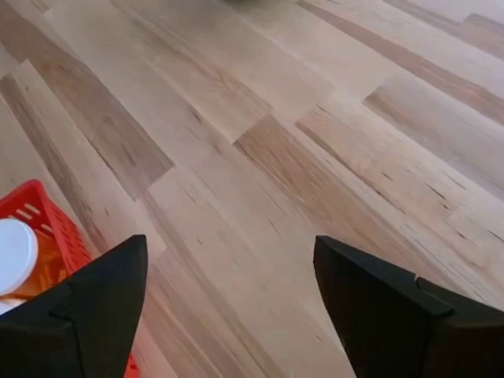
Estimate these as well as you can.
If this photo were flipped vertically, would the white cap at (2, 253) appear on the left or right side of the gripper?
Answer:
Left
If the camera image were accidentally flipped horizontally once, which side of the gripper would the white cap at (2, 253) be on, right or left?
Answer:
Right
